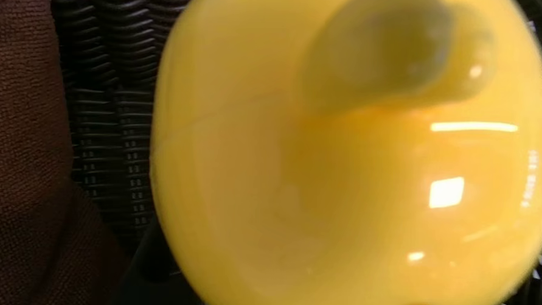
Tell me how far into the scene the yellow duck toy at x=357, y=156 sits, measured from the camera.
Roughly 5.8cm.

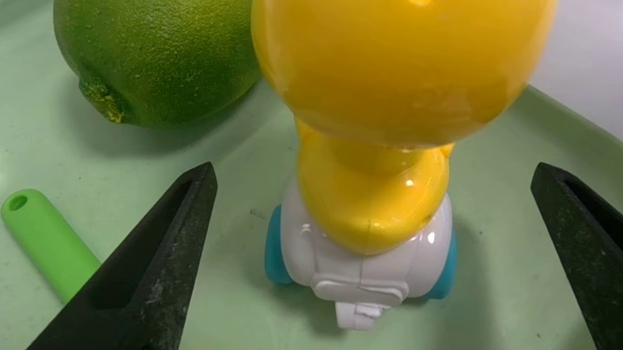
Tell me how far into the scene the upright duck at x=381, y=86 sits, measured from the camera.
Roughly 6.0cm.

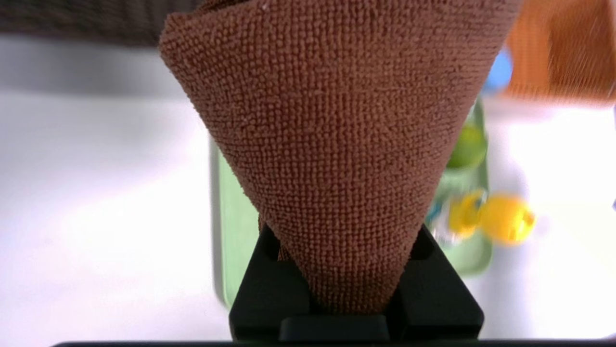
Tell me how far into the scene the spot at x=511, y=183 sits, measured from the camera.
Roughly 50.0cm.

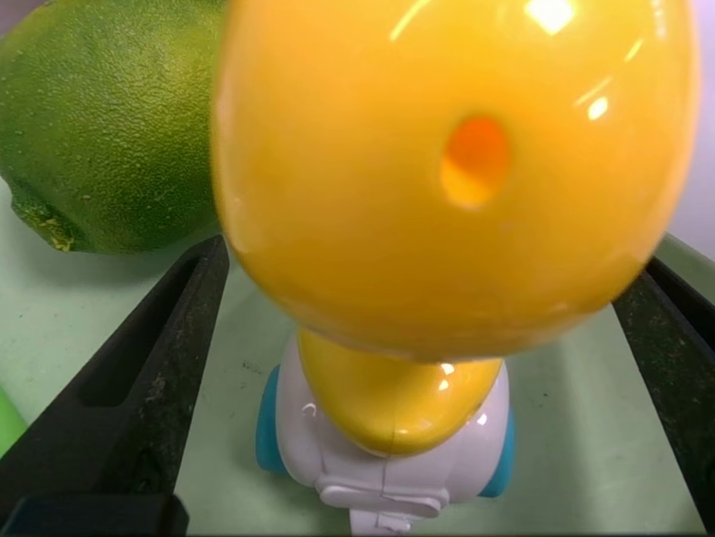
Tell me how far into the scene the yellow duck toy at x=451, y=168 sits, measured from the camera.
Roughly 4.6cm.

